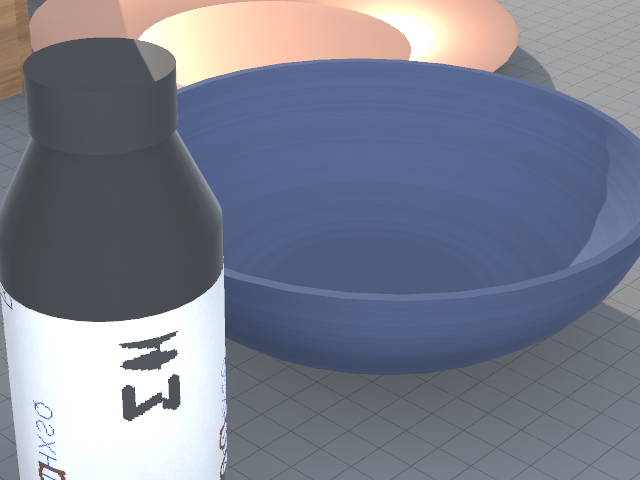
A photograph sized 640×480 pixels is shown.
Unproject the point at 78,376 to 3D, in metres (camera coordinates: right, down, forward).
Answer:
(-0.049, 0.028, 0.282)

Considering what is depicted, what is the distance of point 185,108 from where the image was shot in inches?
17.21

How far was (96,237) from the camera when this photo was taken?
270 millimetres

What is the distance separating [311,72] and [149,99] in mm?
196

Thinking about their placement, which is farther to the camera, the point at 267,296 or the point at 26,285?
the point at 267,296

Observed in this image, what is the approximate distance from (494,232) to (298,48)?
183 mm

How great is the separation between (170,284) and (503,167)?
19.6 centimetres

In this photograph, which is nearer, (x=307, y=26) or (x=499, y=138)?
(x=499, y=138)

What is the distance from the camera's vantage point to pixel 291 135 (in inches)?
18.10

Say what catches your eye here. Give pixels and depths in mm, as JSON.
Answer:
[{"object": "bottle", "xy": [112, 275], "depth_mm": 271}]

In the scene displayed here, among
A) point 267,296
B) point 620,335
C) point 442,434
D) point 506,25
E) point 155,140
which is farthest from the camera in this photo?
point 506,25

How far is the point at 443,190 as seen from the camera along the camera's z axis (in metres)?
0.454

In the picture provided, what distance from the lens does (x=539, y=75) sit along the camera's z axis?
0.579 meters

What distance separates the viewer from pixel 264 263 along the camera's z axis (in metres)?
0.425

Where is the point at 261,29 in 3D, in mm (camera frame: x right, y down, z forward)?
(-26, -92, 611)

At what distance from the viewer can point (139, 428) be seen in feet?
0.950

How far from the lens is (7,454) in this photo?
13.63 inches

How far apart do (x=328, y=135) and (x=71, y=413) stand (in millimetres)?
197
